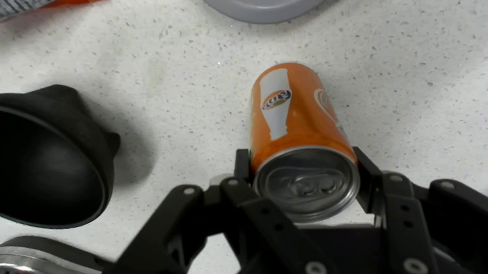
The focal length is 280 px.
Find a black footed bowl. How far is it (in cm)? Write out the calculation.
Location: (53, 160)
Endpoints: (60, 85), (60, 228)
Size in the image = 228 − 85 = 143 px
Real size ≈ 12.0 cm
Distance from the camera = focal length × real size ÷ size in the image = 280 × 12.0 ÷ 143 = 23.5 cm
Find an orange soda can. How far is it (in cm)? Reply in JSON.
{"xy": [294, 110], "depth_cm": 15.6}
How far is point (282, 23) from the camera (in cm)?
19.4
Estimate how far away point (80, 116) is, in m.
0.20
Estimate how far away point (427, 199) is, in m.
0.12
